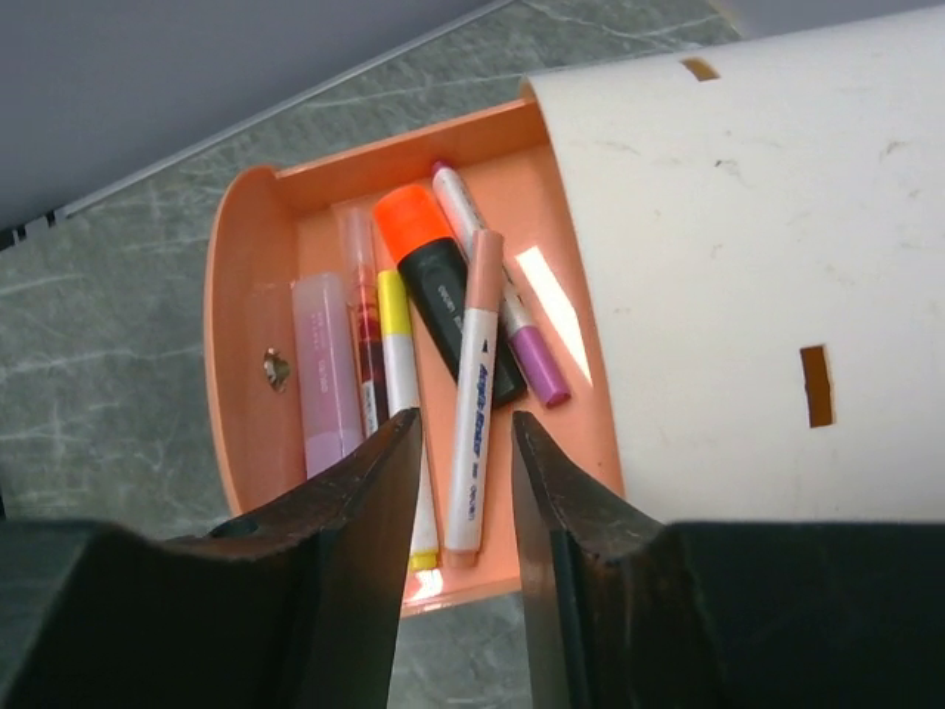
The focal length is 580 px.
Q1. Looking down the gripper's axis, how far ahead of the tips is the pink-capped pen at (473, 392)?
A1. 4.4 centimetres along the approach axis.

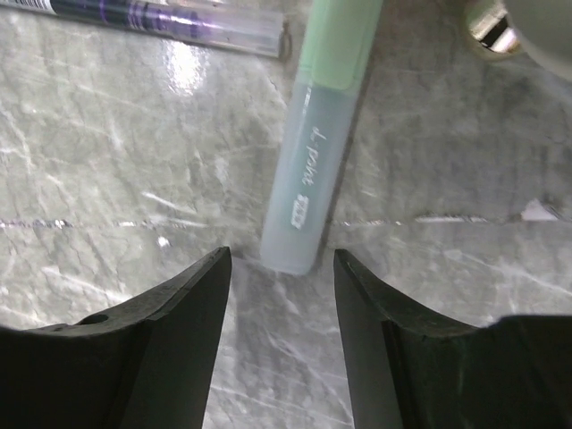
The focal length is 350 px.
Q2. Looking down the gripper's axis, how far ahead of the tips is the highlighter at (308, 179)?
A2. 2.3 centimetres along the approach axis.

